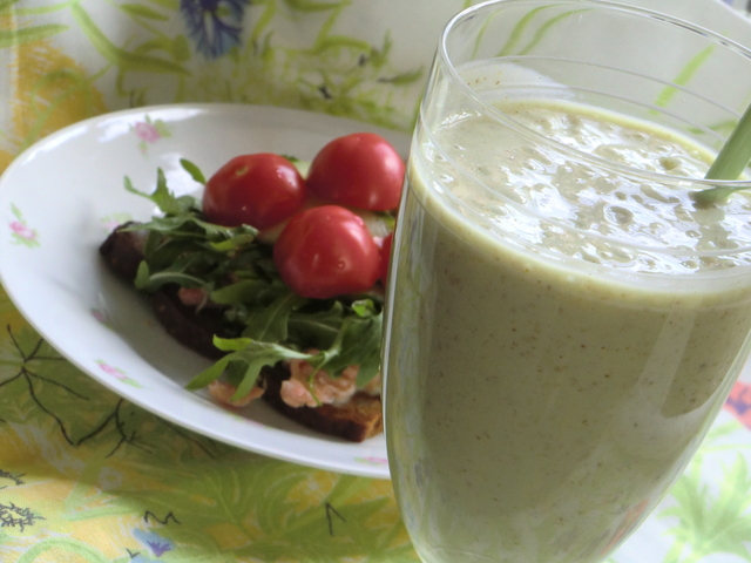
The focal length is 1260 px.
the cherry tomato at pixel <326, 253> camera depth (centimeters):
36.6
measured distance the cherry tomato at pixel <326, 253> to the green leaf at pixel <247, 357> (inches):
1.7
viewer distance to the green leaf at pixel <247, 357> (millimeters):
343
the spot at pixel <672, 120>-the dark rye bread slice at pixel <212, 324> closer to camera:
spot at pixel <672, 120>
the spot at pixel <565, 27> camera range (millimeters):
274
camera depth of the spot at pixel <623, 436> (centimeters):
24.5
